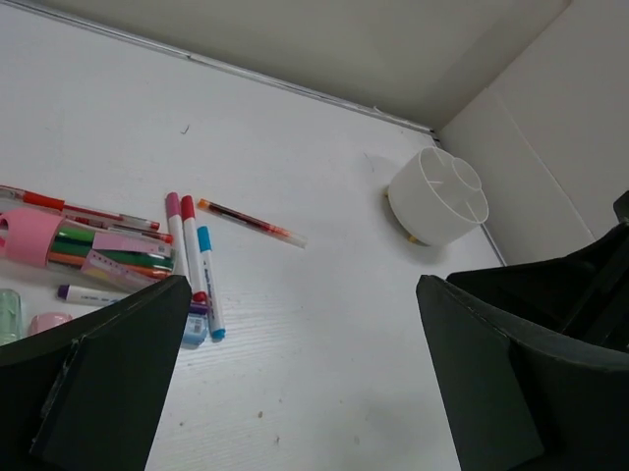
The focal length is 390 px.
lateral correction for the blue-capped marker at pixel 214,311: Left
